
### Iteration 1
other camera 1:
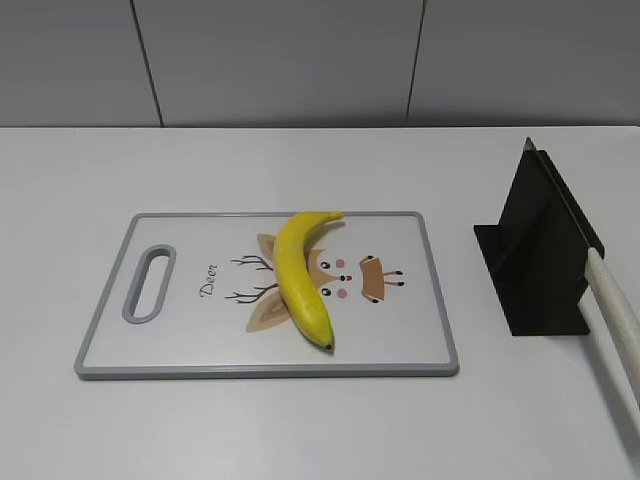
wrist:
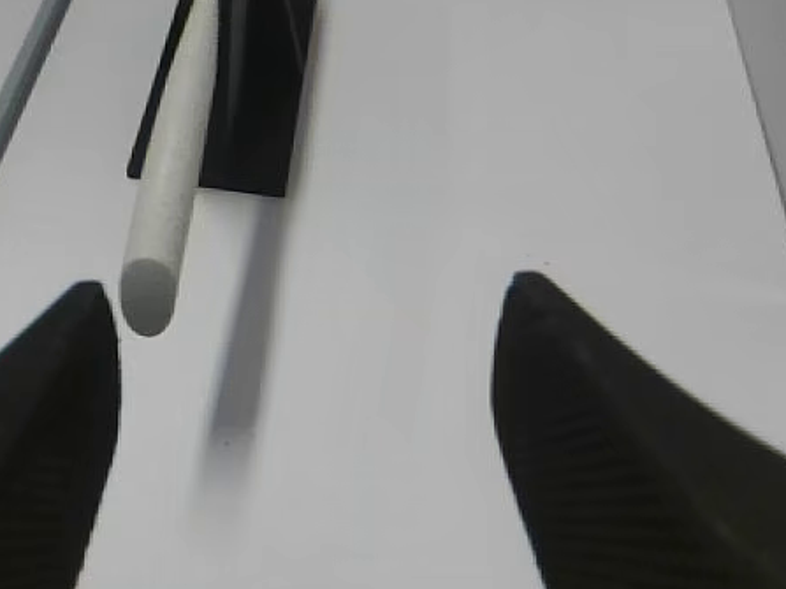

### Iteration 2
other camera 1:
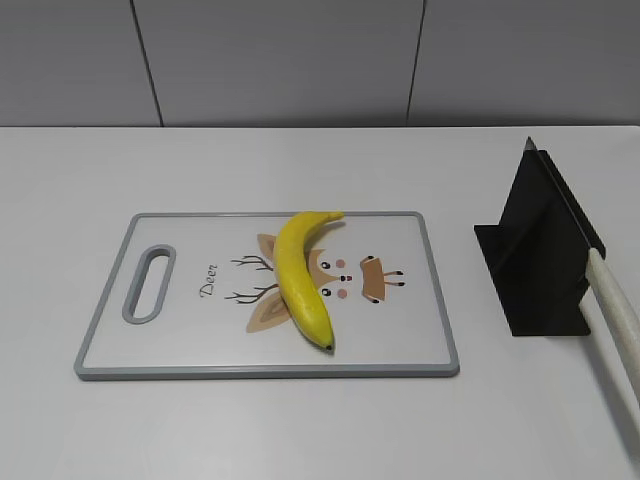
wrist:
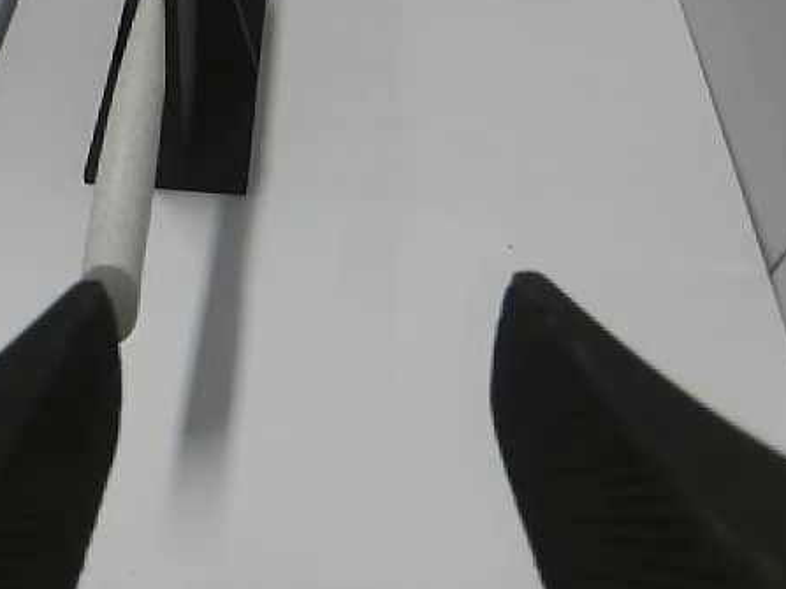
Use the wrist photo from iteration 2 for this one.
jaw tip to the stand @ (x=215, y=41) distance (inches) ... 13
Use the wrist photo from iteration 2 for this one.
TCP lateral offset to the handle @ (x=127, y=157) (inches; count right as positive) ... -2
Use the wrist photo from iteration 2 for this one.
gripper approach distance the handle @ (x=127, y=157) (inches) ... 6
